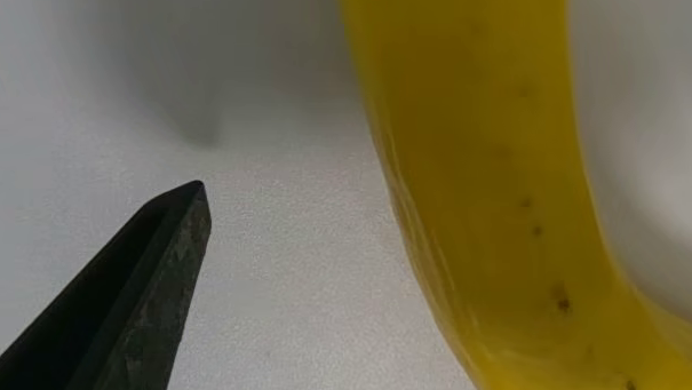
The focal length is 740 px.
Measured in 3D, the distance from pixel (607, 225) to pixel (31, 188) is 114 mm.
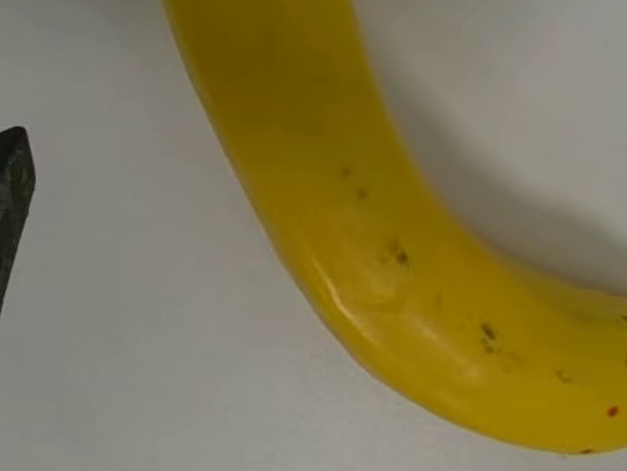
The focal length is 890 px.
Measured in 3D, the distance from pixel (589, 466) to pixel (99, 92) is 142 mm.
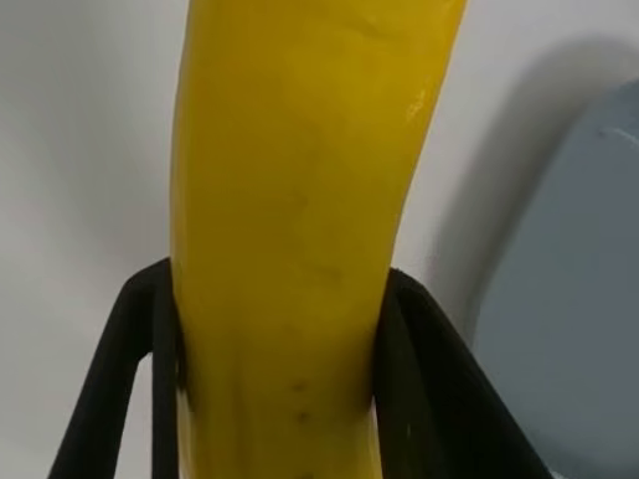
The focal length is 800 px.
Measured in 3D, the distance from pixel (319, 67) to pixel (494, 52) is 209 mm.
